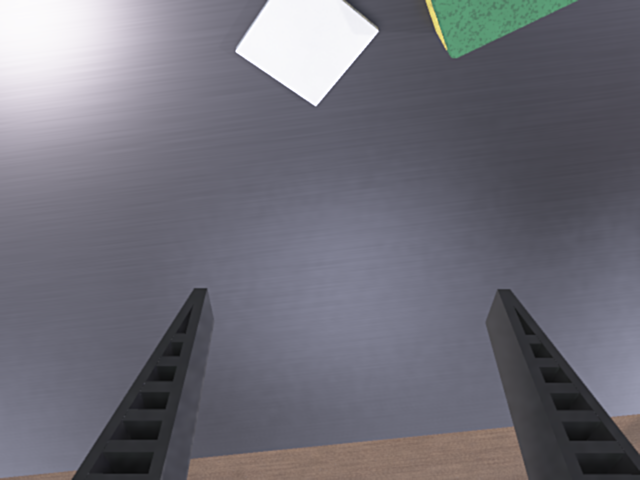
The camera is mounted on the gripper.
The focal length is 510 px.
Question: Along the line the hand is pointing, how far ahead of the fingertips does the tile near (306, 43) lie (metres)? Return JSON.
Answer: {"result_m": 0.178}

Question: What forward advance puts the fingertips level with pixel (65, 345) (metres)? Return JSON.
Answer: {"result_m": 0.179}

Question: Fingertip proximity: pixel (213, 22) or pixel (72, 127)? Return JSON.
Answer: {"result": "pixel (213, 22)"}

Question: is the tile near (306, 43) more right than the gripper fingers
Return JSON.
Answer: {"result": false}

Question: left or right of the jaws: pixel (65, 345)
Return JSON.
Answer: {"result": "left"}

